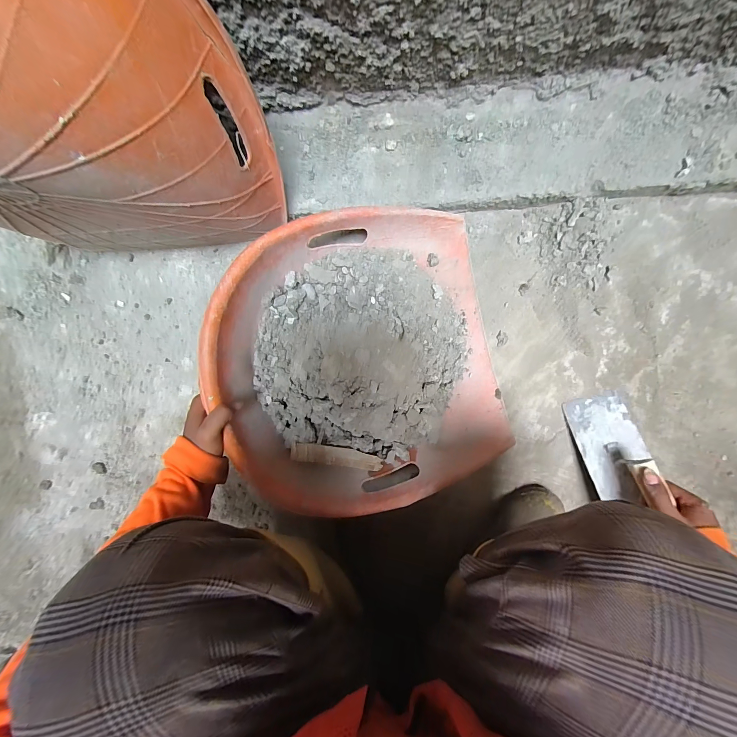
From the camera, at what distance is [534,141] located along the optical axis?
45.3 cm

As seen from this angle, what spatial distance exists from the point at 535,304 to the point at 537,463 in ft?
0.91

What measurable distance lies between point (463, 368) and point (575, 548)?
0.34m

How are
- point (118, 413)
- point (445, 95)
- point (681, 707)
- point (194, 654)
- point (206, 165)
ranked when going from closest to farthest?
point (681, 707), point (194, 654), point (206, 165), point (445, 95), point (118, 413)

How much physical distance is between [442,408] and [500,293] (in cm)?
21.8

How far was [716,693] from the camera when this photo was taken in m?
0.14

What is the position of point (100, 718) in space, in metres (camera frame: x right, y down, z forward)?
(-0.138, 0.180, 0.161)

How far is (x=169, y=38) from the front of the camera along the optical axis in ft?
0.84

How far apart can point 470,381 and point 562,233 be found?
273 mm

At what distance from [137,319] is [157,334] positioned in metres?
0.04

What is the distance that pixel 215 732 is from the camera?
0.631 feet

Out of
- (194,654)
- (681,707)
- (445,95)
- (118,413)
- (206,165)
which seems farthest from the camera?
(118,413)

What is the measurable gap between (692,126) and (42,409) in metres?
1.12

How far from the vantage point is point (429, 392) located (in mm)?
493

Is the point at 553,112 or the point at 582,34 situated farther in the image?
the point at 553,112

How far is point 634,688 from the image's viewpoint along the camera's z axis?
0.16 m

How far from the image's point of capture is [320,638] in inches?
12.00

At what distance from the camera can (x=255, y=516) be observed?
0.59m

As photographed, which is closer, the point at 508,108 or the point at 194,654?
the point at 194,654

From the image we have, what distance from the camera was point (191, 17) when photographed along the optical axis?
267mm

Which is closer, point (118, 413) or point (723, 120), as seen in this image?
point (723, 120)

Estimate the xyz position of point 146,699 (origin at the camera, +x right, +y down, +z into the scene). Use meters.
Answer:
(-0.120, 0.179, 0.169)

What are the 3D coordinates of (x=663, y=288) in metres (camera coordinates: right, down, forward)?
(0.480, -0.130, 0.510)
